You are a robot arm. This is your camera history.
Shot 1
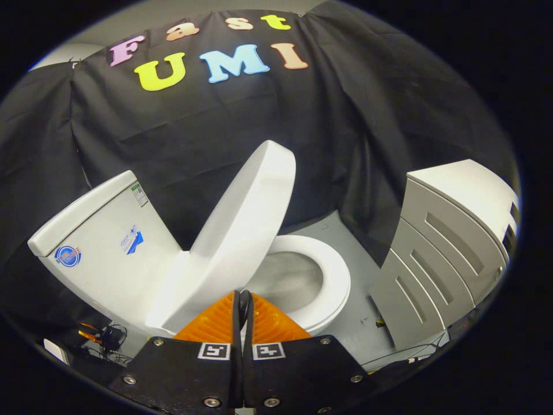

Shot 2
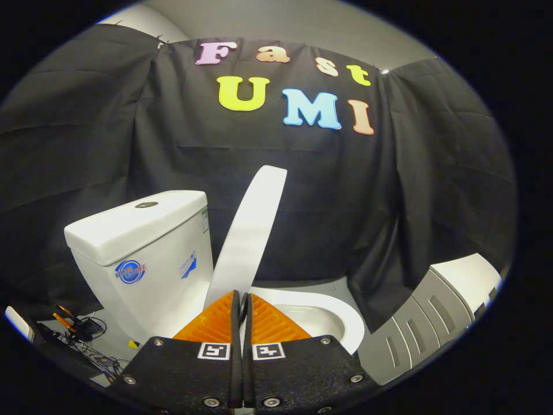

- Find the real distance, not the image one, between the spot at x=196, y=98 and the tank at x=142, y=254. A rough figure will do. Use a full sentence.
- Taking depth into account, the spot at x=196, y=98 and the tank at x=142, y=254 are 116 cm apart.
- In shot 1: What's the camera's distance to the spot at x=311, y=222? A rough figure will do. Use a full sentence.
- The distance from the camera to the spot at x=311, y=222 is 126 cm.
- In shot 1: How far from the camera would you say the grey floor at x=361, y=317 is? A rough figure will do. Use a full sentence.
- Relative to the camera, the grey floor at x=361, y=317 sits at a depth of 58 cm.
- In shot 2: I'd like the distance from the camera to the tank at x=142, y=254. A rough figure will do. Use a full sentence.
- The depth of the tank at x=142, y=254 is 22 cm.
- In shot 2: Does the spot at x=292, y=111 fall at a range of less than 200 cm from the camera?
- yes
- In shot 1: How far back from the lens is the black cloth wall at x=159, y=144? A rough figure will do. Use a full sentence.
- Along the camera's viewing axis, the black cloth wall at x=159, y=144 is 86 cm out.
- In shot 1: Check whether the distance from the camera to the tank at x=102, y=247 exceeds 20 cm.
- yes
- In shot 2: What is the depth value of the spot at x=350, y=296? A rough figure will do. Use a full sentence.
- The camera is separated from the spot at x=350, y=296 by 103 cm.
